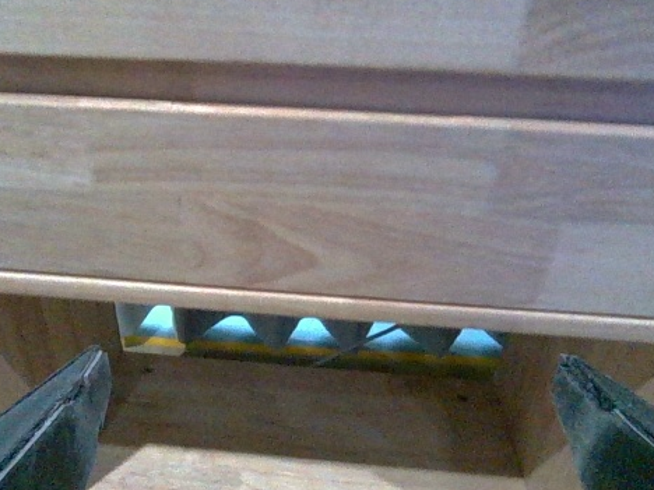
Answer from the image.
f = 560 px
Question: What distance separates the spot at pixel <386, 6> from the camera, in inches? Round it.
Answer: 12 in

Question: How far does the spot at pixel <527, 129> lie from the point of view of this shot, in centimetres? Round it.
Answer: 33 cm

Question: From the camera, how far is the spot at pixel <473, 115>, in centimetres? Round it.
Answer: 33 cm

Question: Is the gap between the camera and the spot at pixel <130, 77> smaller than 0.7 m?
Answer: Yes

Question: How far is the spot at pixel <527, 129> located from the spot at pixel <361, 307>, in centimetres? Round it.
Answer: 16 cm

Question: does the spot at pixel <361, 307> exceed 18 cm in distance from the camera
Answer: Yes

